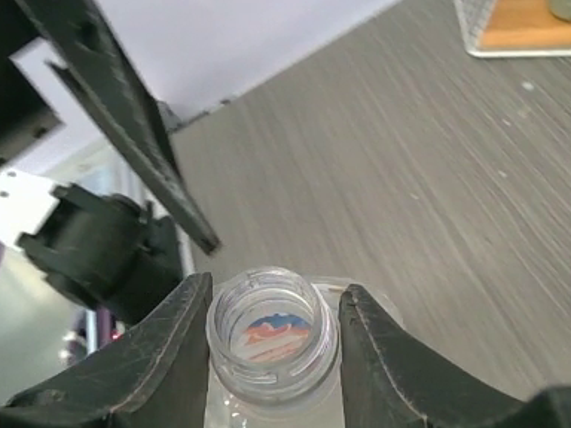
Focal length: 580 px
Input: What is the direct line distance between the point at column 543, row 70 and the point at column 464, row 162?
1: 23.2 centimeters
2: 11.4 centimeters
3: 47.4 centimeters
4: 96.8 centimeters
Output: 2
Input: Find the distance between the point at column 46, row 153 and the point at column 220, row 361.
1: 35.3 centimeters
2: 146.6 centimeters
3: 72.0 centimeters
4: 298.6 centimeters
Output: 3
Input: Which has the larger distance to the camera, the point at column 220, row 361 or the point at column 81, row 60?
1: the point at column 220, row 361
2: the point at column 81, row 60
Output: 2
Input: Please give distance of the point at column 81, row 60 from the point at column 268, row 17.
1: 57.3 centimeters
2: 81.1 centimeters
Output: 1
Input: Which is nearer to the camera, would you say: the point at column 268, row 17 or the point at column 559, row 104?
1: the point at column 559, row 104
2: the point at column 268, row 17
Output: 1
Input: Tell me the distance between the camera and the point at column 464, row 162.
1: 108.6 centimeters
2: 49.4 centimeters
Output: 2
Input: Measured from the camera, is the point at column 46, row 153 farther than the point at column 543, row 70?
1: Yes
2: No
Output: 1
